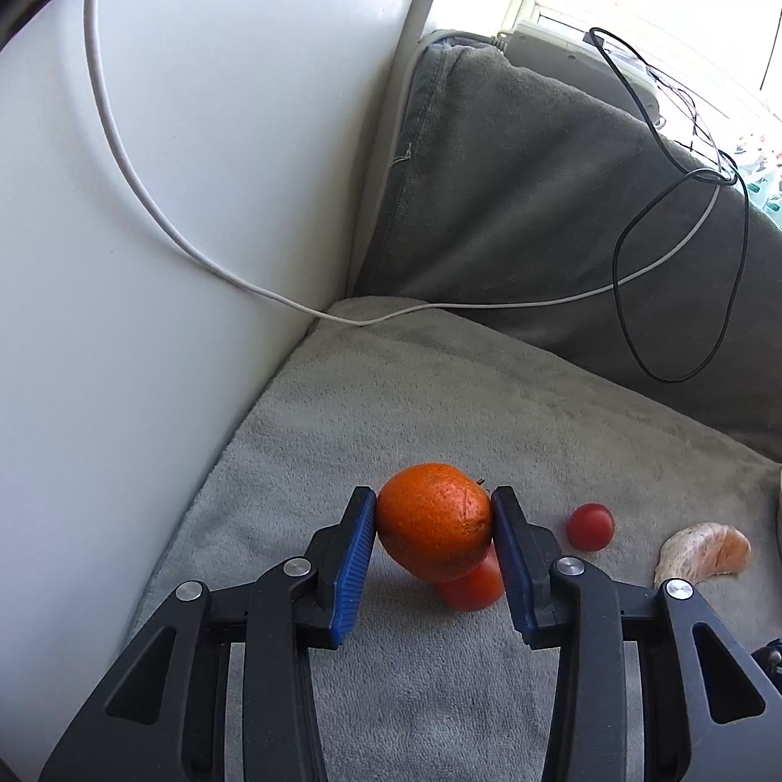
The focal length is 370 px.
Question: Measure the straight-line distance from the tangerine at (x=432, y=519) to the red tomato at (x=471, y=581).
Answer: 3.7 cm

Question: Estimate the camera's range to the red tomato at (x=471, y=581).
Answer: 12.3 cm

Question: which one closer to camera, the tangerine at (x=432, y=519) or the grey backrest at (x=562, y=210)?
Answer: The tangerine

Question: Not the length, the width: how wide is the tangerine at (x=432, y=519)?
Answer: 4.0 cm

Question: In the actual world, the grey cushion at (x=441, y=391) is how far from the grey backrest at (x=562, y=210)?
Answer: 14.8 cm

